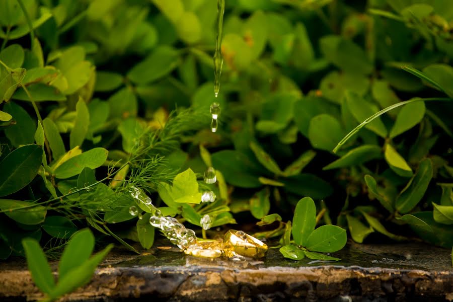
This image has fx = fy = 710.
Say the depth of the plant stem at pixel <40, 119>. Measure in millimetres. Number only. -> 331
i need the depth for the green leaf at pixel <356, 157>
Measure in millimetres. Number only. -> 368
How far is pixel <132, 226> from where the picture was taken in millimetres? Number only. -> 350
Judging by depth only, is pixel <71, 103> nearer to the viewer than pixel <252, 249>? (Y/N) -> N
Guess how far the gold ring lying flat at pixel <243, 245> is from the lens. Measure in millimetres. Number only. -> 326
